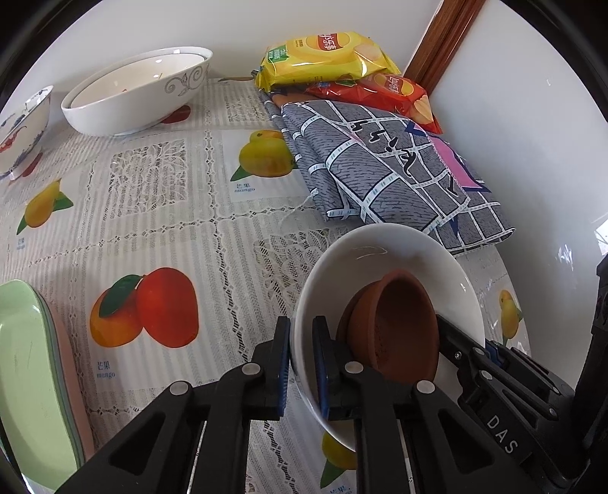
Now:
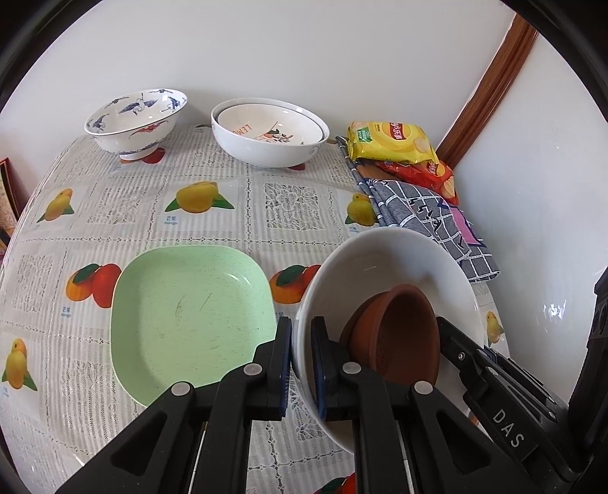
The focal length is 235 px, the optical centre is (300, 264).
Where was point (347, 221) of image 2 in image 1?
[235, 176]
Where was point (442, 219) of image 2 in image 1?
[416, 151]
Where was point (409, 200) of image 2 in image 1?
[351, 124]
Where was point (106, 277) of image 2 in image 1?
out of view
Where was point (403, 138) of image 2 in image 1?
[338, 47]
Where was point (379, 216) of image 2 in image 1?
[297, 156]
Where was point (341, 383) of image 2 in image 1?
on the gripper
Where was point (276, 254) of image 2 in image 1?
[105, 262]
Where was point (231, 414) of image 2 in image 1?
on the gripper
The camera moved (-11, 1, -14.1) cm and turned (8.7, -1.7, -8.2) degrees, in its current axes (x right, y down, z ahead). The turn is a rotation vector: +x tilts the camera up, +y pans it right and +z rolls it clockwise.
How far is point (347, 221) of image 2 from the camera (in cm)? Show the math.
In image 1: (235, 176)
Lens distortion: too large to triangulate
Depth by eye ≈ 34.0 cm
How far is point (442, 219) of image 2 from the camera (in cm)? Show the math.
In image 1: (416, 151)
Lens distortion: too large to triangulate
Depth by eye ≈ 37.3 cm
